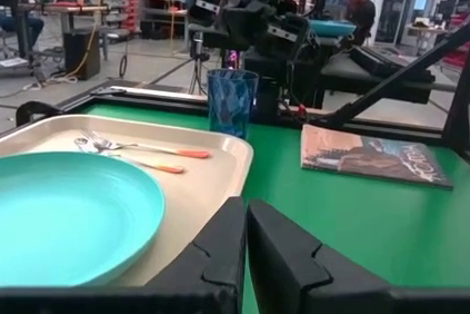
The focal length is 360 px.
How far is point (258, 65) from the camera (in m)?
0.685
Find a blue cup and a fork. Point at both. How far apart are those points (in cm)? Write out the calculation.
Blue cup: pixel (231, 84), depth ~ 58.2 cm
Fork: pixel (101, 141), depth ~ 58.1 cm
Offset across the image ~ 23.0 cm
Depth offset = 58.2 - 58.1 = 0.1 cm
Distance = sqrt(offset across the image**2 + depth offset**2) = sqrt(23.0**2 + 0.1**2) = 23.0 cm
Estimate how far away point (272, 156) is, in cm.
58.2
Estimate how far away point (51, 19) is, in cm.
519.8
